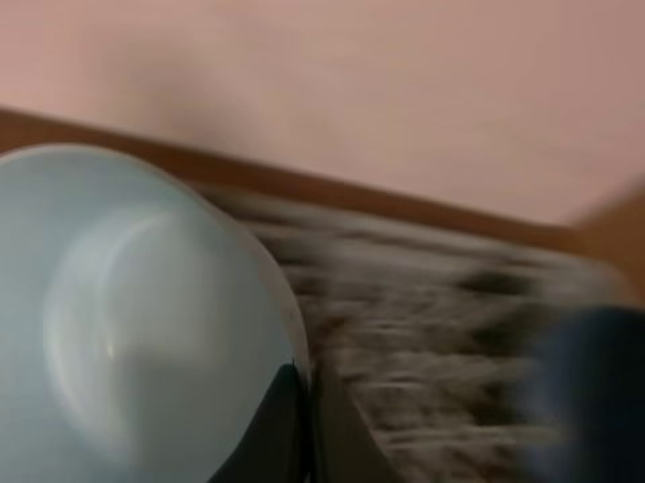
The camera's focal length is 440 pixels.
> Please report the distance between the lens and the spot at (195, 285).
Roughly 130 mm.
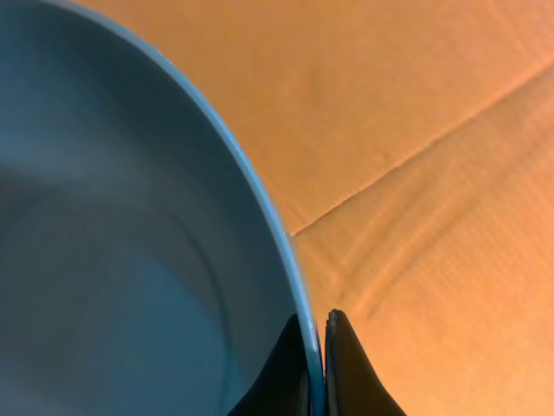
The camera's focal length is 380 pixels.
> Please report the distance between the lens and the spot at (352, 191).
Roughly 288 mm.
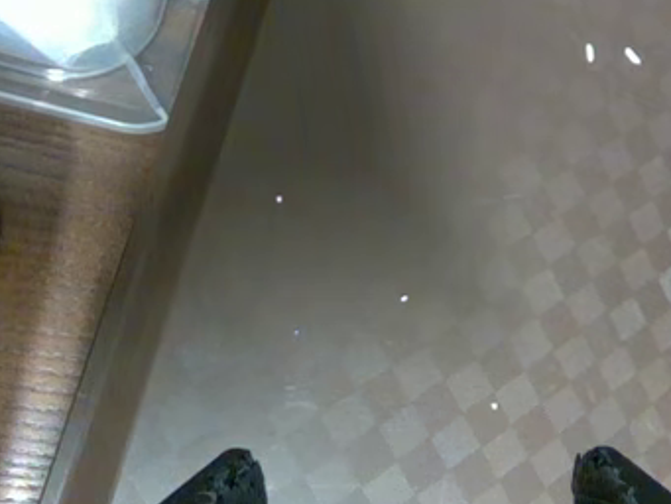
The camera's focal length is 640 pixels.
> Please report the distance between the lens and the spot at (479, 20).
Roughly 206 mm.
